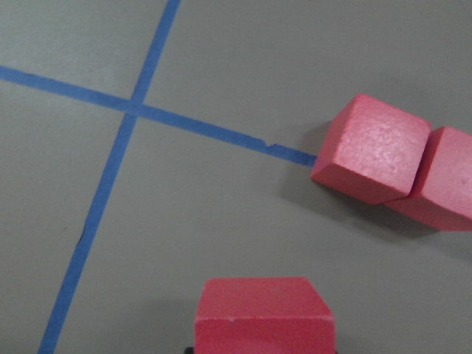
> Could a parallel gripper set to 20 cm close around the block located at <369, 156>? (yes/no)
yes
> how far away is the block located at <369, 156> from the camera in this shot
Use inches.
8.1
